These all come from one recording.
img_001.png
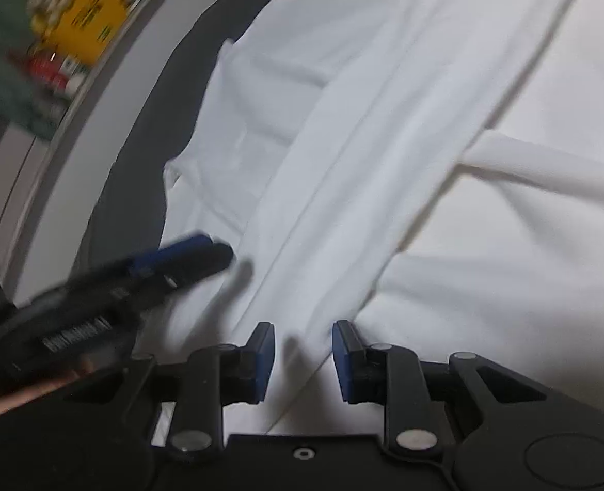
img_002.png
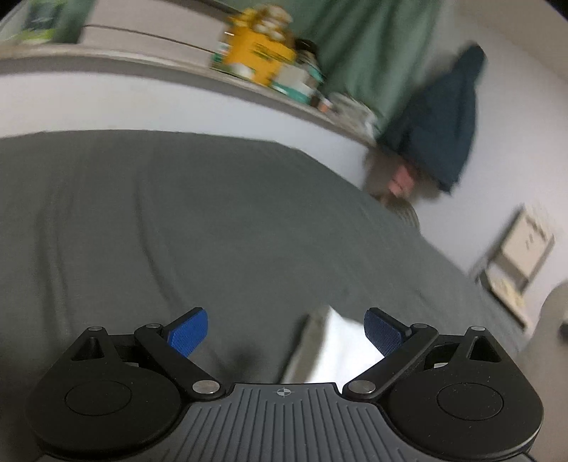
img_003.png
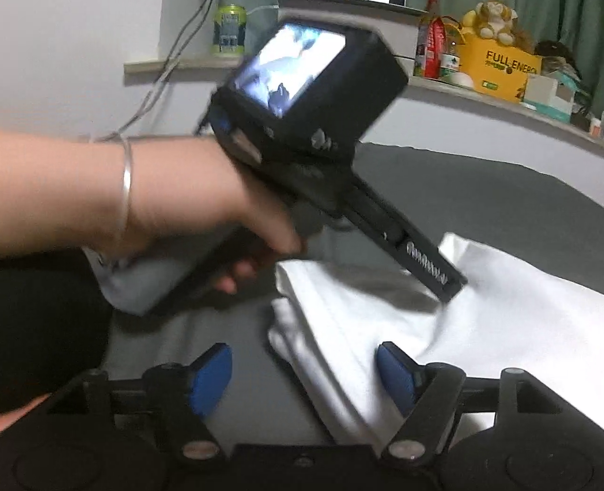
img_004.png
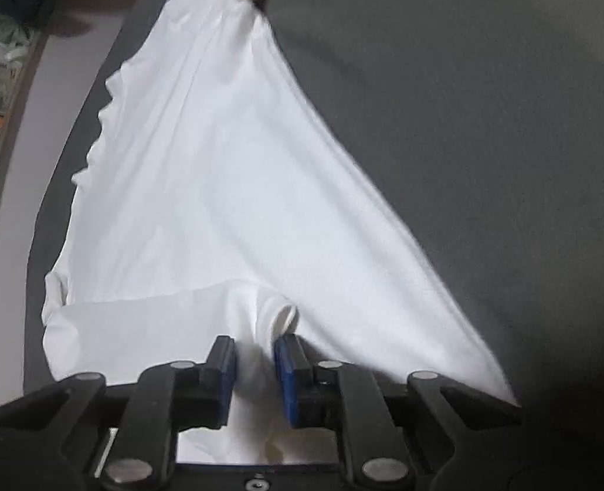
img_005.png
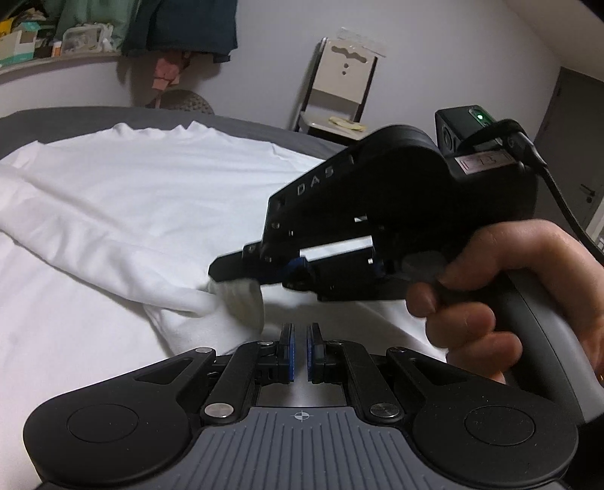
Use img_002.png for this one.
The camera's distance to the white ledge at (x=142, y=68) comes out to 37.0 cm.
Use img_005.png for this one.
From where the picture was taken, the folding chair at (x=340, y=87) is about 146.3 cm away.
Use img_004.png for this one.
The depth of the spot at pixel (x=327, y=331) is 13.9 cm.
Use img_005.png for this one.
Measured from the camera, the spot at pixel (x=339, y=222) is 14.7 cm away.
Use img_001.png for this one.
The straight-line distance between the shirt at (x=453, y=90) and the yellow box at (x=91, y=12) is 132.4 cm.
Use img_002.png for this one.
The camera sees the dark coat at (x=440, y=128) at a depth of 117.0 cm.
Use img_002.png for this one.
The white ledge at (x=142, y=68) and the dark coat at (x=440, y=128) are 141.9 cm apart.
